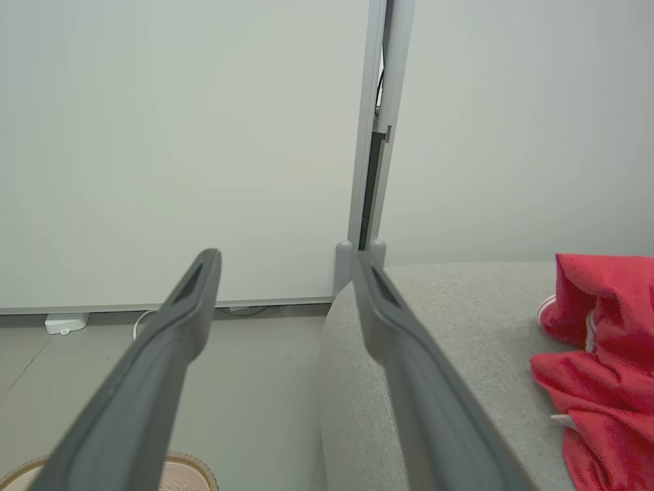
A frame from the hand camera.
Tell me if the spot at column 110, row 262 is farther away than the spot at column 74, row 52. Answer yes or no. Yes
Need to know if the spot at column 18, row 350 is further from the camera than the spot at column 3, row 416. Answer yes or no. Yes
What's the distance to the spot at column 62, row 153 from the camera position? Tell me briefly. Approximately 59.4cm.
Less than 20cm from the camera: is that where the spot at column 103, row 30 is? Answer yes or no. No
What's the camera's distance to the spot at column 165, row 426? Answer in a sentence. Its depth is about 6.4cm.
